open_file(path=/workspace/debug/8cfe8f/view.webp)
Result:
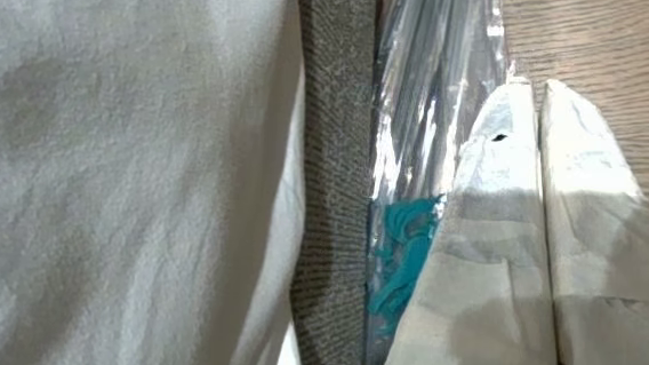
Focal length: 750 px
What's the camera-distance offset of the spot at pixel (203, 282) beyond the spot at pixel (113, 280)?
about 3.3 cm
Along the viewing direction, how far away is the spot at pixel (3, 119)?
about 14.4 cm
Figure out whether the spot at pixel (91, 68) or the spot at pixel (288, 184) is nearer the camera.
the spot at pixel (91, 68)
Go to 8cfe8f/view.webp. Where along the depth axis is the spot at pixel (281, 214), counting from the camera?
about 27.6 cm
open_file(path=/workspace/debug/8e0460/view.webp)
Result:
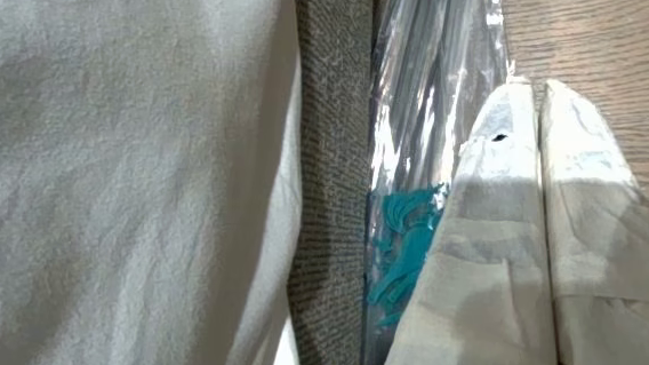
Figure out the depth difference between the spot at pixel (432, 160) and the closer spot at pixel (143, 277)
about 39.3 cm
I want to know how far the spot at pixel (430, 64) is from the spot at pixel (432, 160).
about 7.9 cm
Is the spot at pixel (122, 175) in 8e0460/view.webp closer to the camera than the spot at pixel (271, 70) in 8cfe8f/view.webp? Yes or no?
yes
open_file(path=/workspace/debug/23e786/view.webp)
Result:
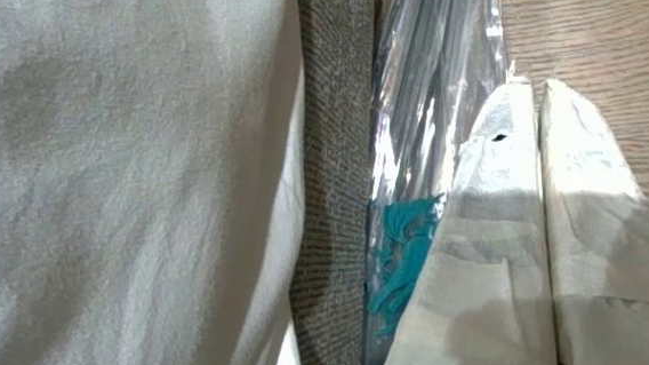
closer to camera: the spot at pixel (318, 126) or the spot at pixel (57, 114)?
the spot at pixel (57, 114)
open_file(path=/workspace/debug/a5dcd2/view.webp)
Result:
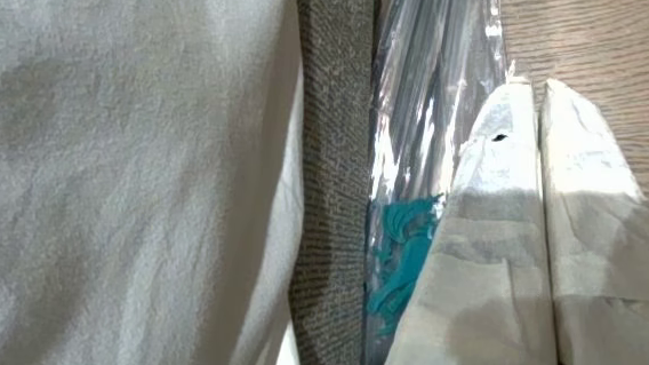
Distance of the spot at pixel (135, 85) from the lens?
about 17.9 cm
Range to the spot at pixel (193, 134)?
about 20.0 cm
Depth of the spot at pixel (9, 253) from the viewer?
about 14.6 cm
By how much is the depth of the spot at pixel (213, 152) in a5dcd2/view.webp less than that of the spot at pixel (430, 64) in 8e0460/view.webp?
38.2 cm
